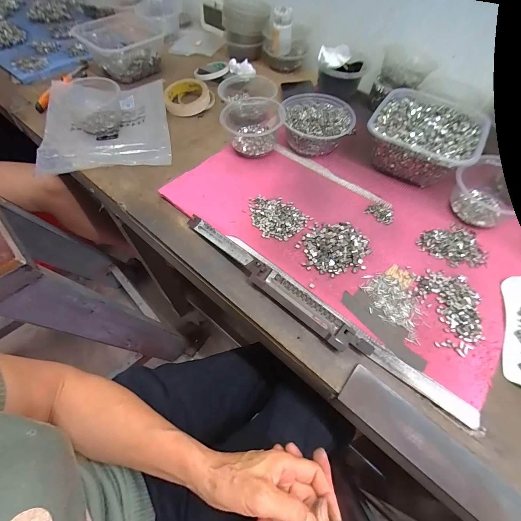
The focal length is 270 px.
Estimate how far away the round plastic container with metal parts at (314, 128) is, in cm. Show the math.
Endpoints: (284, 124), (355, 124)
Actual size ~ 13.3 cm
Size in the image = 355 - 284 = 71 px
Distance = focal length * actual size / size in the image = 270 * 13.3 / 71 = 50.6 cm
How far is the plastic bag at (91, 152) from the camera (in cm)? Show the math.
Endpoints: (37, 150), (172, 151)
Actual size ~ 27.2 cm
Size in the image = sqrt((172 - 37)**2 + (151 - 150)**2) = 135 px
Distance = focal length * actual size / size in the image = 270 * 27.2 / 135 = 54.4 cm
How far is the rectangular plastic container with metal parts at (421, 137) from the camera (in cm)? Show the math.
Endpoints: (367, 121), (479, 158)
Actual size ~ 21.0 cm
Size in the image = sqrt((479 - 367)**2 + (158 - 121)**2) = 118 px
Distance = focal length * actual size / size in the image = 270 * 21.0 / 118 = 48.1 cm
